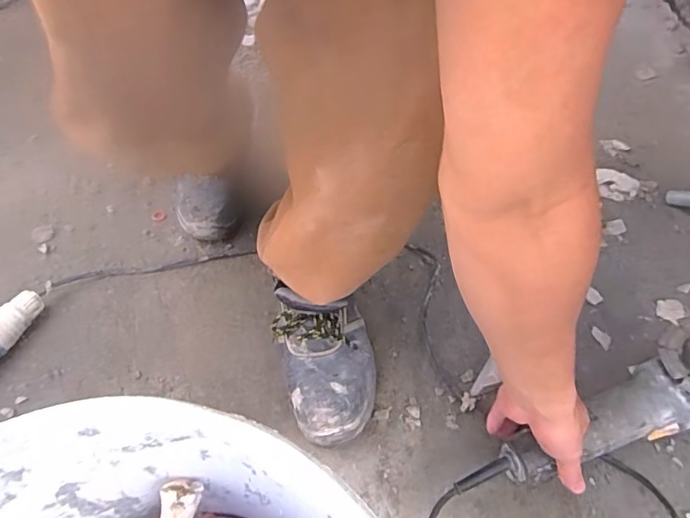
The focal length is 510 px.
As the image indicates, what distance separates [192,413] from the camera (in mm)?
253

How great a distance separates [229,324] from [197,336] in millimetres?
44

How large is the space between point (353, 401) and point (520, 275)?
0.960ft

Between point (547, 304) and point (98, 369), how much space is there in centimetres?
55.0

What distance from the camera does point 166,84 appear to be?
1.322 feet

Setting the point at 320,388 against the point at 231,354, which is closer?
the point at 320,388

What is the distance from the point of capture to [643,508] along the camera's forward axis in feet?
1.72

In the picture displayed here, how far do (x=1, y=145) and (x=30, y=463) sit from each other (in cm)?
82.5

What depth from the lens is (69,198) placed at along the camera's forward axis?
812mm

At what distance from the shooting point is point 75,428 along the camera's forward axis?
260mm

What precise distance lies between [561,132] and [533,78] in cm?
3.4

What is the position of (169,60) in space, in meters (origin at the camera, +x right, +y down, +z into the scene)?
(-0.137, -0.154, 0.396)

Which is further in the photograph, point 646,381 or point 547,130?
point 646,381

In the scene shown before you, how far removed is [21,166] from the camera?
0.86 meters

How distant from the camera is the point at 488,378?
0.61 m

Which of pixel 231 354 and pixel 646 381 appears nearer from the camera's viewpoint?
pixel 646 381

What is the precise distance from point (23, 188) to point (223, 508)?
70.3cm

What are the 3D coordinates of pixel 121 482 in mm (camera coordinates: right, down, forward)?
(-142, 142, 318)

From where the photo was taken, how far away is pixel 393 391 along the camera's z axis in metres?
0.61

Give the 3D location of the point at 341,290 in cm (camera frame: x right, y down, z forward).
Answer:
(-0.4, 3.2, 50.7)

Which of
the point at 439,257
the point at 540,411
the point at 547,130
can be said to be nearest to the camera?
the point at 547,130

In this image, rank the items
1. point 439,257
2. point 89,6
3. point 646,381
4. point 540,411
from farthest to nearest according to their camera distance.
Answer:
point 439,257
point 646,381
point 540,411
point 89,6

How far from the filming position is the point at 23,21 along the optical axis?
1.18 meters
